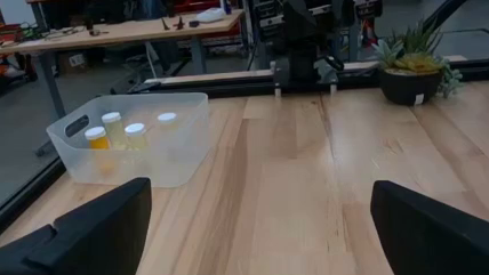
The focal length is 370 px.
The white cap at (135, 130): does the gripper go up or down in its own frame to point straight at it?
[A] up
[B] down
B
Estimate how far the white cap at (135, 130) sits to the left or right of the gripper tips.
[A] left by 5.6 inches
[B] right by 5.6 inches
A
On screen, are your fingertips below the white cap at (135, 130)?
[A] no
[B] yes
B
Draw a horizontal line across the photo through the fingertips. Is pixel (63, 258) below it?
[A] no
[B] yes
B
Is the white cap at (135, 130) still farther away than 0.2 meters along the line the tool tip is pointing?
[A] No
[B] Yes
B
